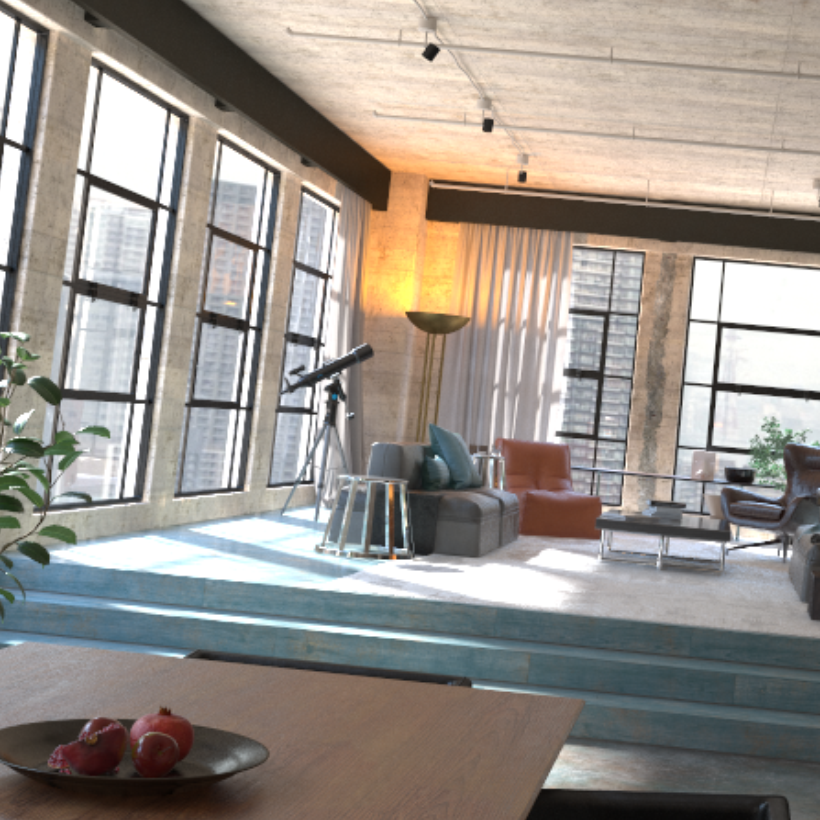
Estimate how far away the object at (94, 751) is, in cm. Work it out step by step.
Endpoints: (54, 751), (125, 751)
True size: about 10.9 cm
Apparent size = 125 - 54 = 71 px
Focal length: about 1630 px
Distance from the camera = focal length * true size / apparent size = 1630 * 10.9 / 71 = 250.2 cm
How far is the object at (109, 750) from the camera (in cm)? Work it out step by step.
Endpoints: (47, 760), (193, 736)
True size: about 23.3 cm
Apparent size = sqrt((193 - 47)^2 + (760 - 736)^2) = 148 px
Distance from the camera = focal length * true size / apparent size = 1630 * 23.3 / 148 = 256.6 cm
